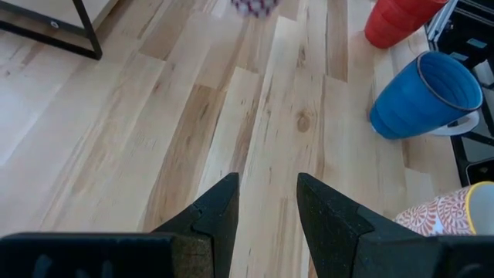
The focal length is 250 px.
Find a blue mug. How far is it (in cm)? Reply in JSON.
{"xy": [431, 96], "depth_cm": 27.3}
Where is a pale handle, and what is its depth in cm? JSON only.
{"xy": [464, 127], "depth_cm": 32.6}
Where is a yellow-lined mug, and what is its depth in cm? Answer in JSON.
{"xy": [458, 212], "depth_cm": 21.1}
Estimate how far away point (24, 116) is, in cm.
25.3
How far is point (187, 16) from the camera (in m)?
0.373
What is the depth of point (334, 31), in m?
0.447
